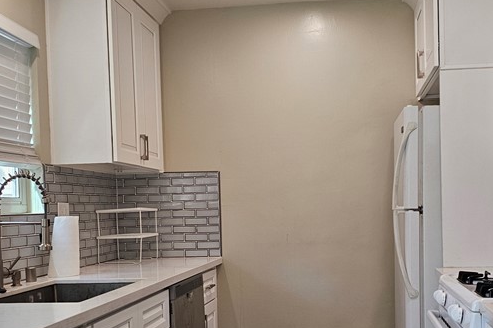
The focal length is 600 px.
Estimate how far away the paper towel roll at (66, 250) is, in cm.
285.4
